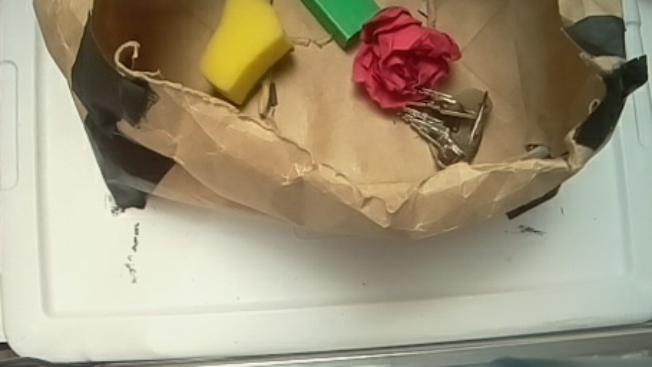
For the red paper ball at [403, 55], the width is 5.1 cm.
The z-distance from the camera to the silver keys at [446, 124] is 28.4 cm.
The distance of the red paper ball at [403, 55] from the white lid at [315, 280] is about 13.6 cm.
